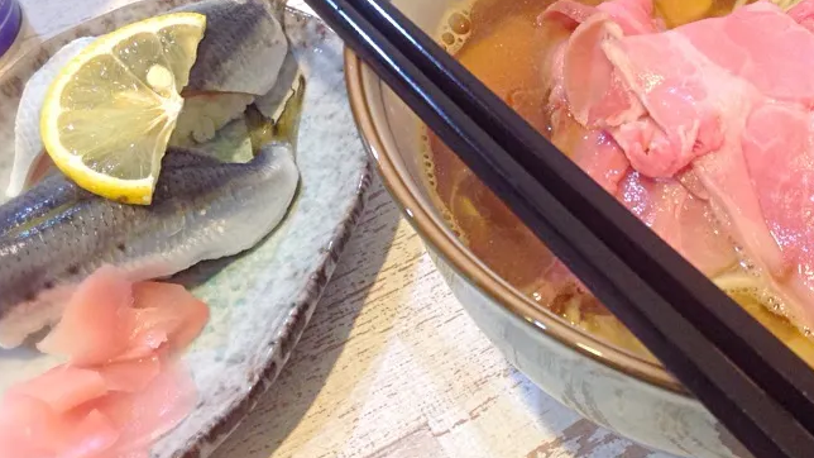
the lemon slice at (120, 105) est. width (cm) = 3
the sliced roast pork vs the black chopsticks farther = sliced roast pork
